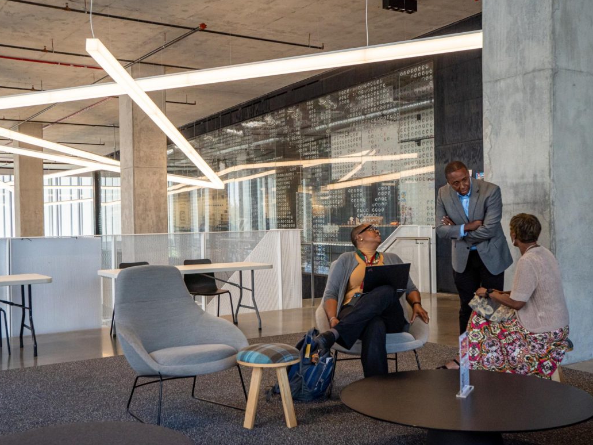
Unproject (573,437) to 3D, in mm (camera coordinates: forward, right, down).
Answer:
(3391, 1457, 1131)

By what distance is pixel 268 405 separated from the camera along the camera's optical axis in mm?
4059

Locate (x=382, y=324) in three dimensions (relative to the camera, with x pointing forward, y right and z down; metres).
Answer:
(3.98, 0.53, 0.63)

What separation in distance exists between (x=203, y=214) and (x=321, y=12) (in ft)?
32.2

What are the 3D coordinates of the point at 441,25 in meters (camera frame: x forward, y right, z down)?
(9.79, 2.20, -3.00)

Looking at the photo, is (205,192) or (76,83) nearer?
(76,83)

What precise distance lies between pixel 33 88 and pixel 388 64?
7.22 meters

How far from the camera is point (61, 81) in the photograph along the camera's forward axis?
12502mm

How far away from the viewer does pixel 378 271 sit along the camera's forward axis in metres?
4.09

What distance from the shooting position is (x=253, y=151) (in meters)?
15.3

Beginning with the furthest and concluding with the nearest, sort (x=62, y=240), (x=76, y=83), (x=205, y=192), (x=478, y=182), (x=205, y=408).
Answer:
(x=205, y=192)
(x=76, y=83)
(x=62, y=240)
(x=478, y=182)
(x=205, y=408)

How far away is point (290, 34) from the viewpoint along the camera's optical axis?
393 inches

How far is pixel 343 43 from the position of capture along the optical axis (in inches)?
413

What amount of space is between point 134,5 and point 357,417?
6758mm

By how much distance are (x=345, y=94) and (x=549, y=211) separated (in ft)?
24.8

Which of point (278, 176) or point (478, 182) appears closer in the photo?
point (478, 182)

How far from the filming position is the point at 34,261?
702 cm

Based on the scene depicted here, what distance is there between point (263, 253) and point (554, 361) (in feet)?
17.4

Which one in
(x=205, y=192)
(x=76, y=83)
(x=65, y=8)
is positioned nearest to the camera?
(x=65, y=8)

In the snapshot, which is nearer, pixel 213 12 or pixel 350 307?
pixel 350 307

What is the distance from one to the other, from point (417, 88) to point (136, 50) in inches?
185

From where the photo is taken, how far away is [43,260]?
7073mm

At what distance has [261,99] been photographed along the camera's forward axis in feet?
48.6
